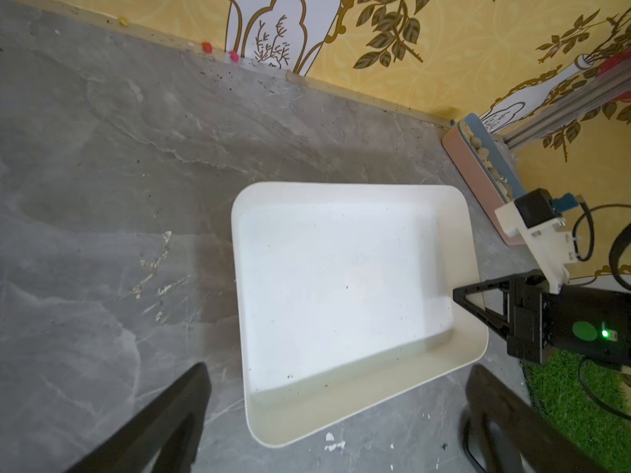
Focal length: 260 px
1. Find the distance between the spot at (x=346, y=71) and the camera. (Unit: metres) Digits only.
0.420
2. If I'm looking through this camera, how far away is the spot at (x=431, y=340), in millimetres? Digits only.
355
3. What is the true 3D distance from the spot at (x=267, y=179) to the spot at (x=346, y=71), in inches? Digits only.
9.3
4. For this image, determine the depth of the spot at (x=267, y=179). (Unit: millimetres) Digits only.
325
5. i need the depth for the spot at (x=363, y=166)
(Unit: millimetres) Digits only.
401
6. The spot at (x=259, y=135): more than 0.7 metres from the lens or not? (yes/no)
no
